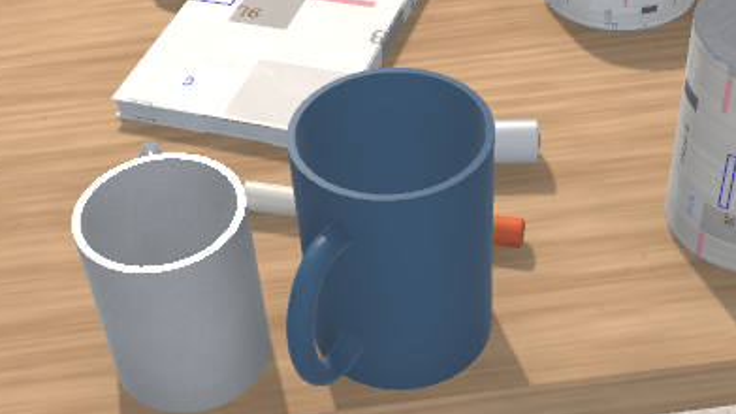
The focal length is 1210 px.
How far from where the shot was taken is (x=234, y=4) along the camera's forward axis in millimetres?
673

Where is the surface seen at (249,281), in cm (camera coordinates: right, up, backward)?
(-4.6, -2.9, -46.1)

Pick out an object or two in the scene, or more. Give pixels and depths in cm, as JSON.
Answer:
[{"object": "mug", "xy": [392, 247], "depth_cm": 42.8}]

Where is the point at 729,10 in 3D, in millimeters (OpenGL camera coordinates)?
(140, 76, -471)

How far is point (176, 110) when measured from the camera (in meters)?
0.607

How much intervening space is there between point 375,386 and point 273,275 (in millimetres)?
79

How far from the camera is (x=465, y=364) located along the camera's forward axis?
1.599 feet

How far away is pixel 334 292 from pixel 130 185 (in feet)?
0.303

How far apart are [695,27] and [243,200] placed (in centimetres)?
18.7

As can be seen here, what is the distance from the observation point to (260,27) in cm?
65.5

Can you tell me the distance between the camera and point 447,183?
0.417 m

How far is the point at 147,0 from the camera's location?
70.4cm

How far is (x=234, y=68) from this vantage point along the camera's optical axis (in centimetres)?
62.9

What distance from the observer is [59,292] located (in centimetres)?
53.4
